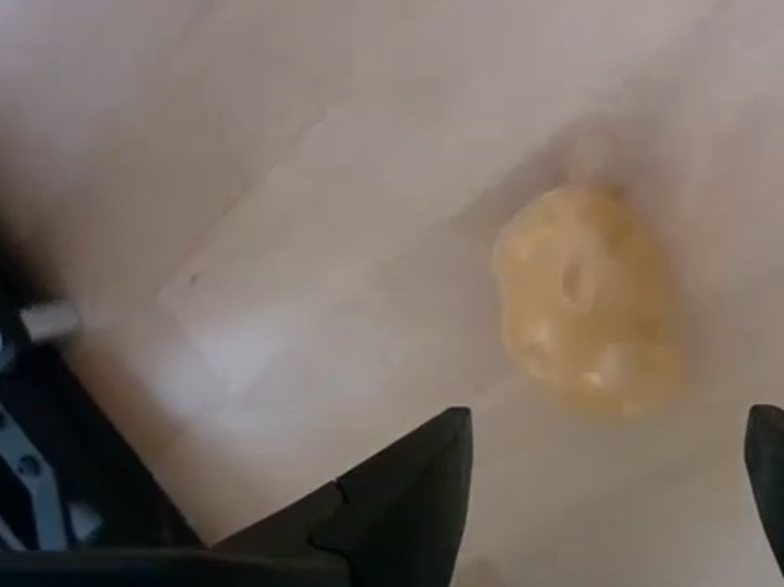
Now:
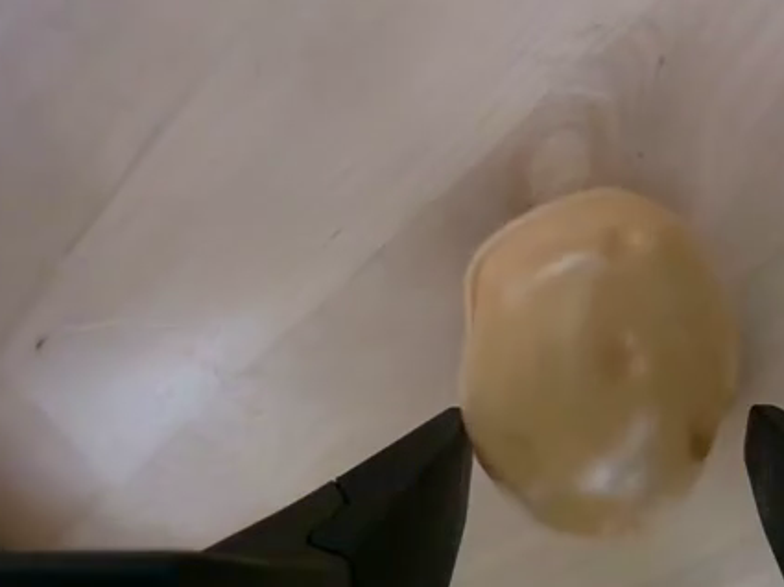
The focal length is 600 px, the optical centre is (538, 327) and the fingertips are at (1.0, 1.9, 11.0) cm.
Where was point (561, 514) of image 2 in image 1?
[573, 399]
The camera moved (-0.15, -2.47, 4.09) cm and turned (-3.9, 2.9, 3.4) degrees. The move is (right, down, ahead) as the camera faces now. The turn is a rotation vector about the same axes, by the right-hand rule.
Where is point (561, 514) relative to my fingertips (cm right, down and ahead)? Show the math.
Same point in image 1: (573, 399)
Lens distortion: small
Without the rotation = (573, 399) rotated by (3.9, -2.9, -3.4) degrees = (545, 356)
Parallax in y = 356 − 514 = -158 px
Pixels from centre = 356 − 327 = 29 px
Depth = (focal length × move down − pixels from centre × move ahead) ÷ parallax = (600 × (-2.47) − 29 × 4.09) ÷ (-158) = (-1482 − 118.61) ÷ (-158) = -1600.61 ÷ (-158) = 10.1 cm
Right of the camera = (x − centre x) × depth ÷ focal length = (561 − 538) × 10.1 ÷ 600 = 0.4 cm
Down from the camera = (y − centre y) × depth ÷ focal length = (514 − 327) × 10.1 ÷ 600 = 3.1 cm
From the fingertips = (right, down, depth) − fingertips = (0.4, 3.1, 10.1) − (1.0, 1.9, 11.0) = (-0.6, 1.2, -0.9) cm
Is that point where the fingertips would close? yes
